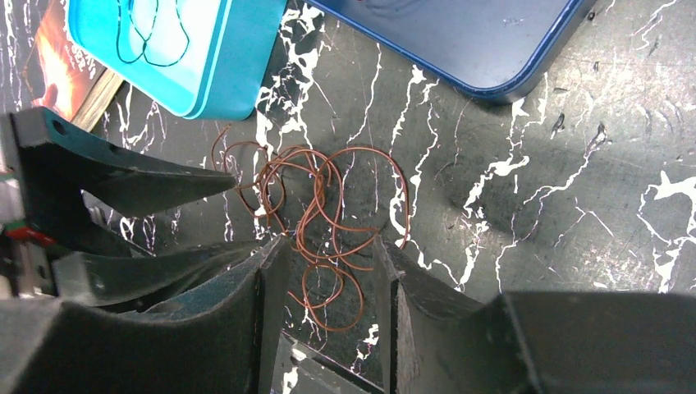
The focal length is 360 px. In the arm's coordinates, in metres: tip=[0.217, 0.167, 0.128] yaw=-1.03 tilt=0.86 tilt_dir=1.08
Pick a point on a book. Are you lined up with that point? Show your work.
Book: pixel (73, 85)
Spot straight below the gripper: (420, 202)
Offset right in the image ≈ -0.417 m
Offset up in the image ≈ 0.108 m
Image right, in the arm's axes = (cos(yaw), sin(yaw)) = (cos(-1.03), sin(-1.03)) = (0.515, -0.857)
Image up, in the arm's axes = (-sin(yaw), cos(yaw)) = (0.857, 0.515)
Move = offset right * image right + offset up * image up = -0.417 * (0.515, -0.857) + 0.108 * (0.857, 0.515) = (-0.122, 0.413) m
Target = tip + move = (0.217, 0.167) + (-0.122, 0.413) = (0.095, 0.580) m
Length of the move = sqrt((-0.122)^2 + 0.413^2) = 0.431 m
Lined up (within 0.02 m)? 0.431 >= 0.02, so no
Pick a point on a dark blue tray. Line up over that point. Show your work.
Dark blue tray: pixel (487, 43)
Spot straight below the gripper: (420, 202)
Offset right in the image ≈ 0.040 m
Offset up in the image ≈ 0.100 m
Image right, in the arm's axes = (cos(yaw), sin(yaw)) = (cos(-1.03), sin(-1.03)) = (0.515, -0.857)
Image up, in the arm's axes = (-sin(yaw), cos(yaw)) = (0.857, 0.515)
Move = offset right * image right + offset up * image up = 0.040 * (0.515, -0.857) + 0.100 * (0.857, 0.515) = (0.106, 0.017) m
Target = tip + move = (0.217, 0.167) + (0.106, 0.017) = (0.323, 0.184) m
Length of the move = sqrt(0.106^2 + 0.017^2) = 0.107 m
Lined up before the move (within 0.02 m)? 0.107 >= 0.02, so no
